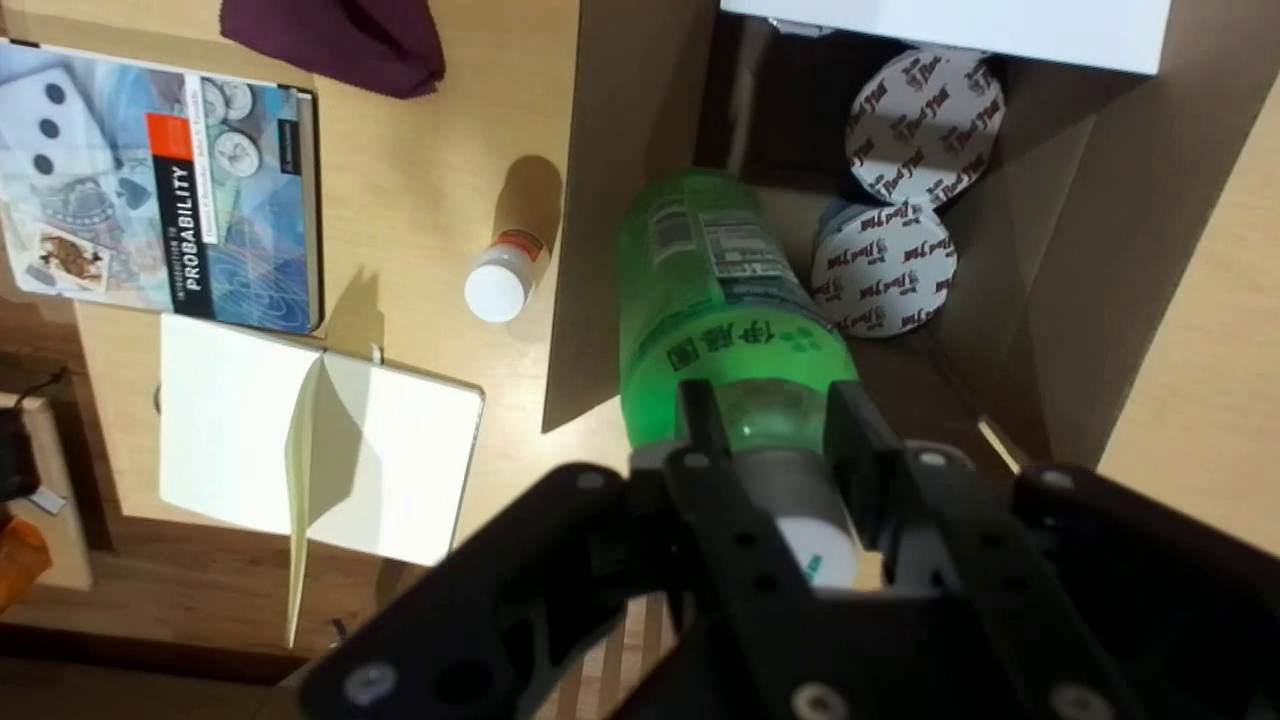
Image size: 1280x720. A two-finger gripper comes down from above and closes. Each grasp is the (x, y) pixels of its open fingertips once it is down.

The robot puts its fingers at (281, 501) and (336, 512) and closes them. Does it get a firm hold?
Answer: Yes

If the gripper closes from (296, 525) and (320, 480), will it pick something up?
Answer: No

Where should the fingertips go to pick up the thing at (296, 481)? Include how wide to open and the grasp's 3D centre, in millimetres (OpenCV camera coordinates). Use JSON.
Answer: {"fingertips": [[234, 491], [338, 495]], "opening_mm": 82, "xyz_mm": [-279, 103, 572]}

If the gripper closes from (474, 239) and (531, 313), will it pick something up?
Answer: Yes

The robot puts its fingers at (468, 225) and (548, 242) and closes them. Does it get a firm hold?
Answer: No

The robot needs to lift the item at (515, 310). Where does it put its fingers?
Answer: [[498, 227], [514, 325]]

